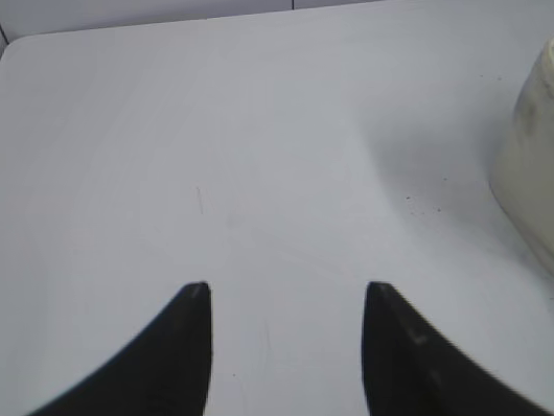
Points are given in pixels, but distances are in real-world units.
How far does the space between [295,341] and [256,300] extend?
4.4cm

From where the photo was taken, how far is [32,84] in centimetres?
58.9

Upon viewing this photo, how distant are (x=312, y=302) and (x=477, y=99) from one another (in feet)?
0.981

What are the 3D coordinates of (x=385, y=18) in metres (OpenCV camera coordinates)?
(0.139, -0.243, 0.650)

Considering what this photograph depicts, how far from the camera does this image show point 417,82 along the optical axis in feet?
1.854

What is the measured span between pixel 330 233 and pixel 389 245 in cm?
4.9

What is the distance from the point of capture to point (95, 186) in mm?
482

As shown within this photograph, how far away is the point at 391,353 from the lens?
0.096 meters

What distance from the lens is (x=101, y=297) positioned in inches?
16.01

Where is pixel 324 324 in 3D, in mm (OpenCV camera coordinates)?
(35, 86, 385)

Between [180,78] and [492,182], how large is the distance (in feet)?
1.153

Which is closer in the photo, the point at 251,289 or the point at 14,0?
the point at 251,289

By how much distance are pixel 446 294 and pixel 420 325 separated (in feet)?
1.051

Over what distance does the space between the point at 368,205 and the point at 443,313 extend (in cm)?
11.3

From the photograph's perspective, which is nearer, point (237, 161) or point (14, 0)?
point (237, 161)

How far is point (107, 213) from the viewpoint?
460 millimetres

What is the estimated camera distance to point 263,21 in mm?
659

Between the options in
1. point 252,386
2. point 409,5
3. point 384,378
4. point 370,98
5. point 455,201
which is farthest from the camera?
point 409,5

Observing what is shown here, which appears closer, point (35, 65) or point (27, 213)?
point (27, 213)

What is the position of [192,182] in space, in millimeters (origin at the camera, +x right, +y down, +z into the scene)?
(-79, -24, 481)

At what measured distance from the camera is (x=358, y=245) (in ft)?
1.408

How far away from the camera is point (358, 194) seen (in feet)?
1.520

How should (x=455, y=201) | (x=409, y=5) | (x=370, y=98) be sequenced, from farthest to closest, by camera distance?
(x=409, y=5)
(x=370, y=98)
(x=455, y=201)
